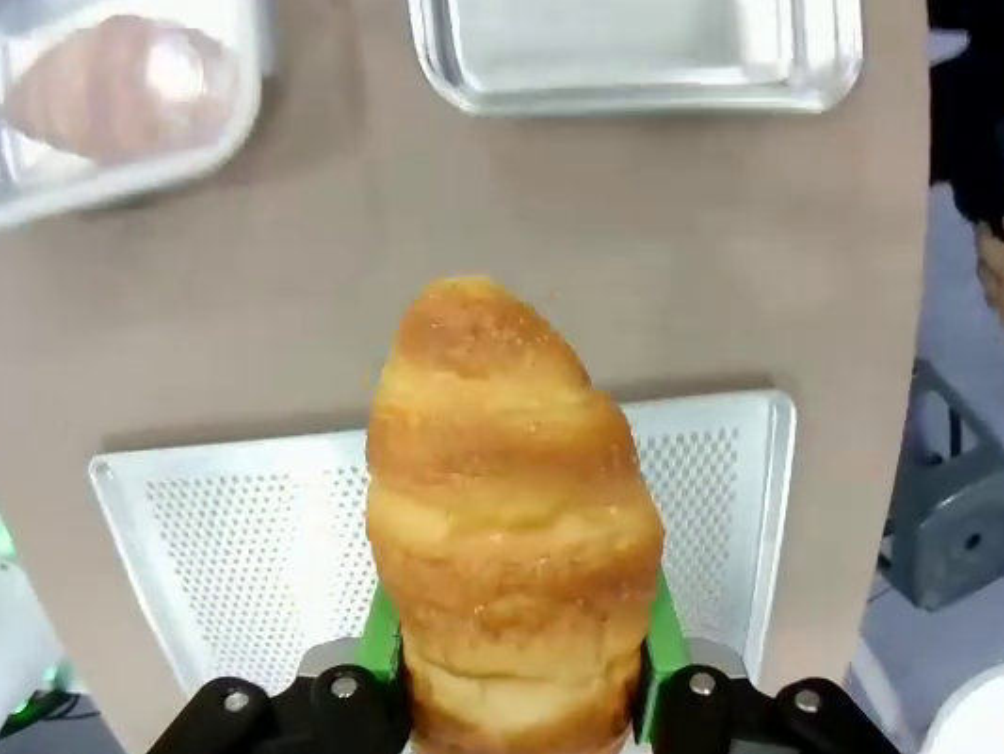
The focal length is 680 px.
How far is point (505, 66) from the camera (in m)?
0.285
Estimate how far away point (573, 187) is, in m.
0.312
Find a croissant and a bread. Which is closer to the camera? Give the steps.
Croissant: pixel (132, 87), depth: about 24.2 cm
Bread: pixel (513, 526), depth: about 10.2 cm
Compare the depths: 10.2 < 24.2
Closer: bread
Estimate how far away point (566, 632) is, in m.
0.103
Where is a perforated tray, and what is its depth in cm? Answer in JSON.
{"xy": [242, 541], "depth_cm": 38.1}
